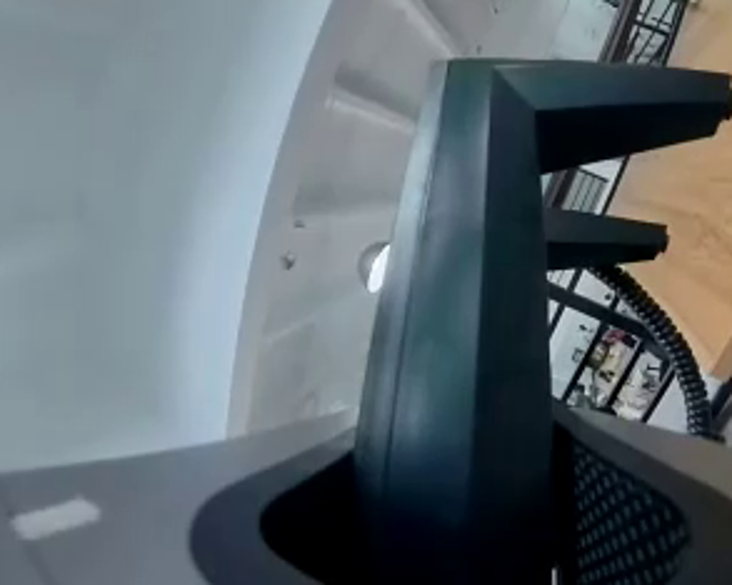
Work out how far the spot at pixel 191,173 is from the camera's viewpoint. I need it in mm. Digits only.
1911
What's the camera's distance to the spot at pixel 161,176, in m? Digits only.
1.958
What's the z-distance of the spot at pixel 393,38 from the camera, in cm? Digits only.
420.6
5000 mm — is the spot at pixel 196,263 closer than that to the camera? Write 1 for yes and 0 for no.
1
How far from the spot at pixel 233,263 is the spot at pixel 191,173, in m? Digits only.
0.510
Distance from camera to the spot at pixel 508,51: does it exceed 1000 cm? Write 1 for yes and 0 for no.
0
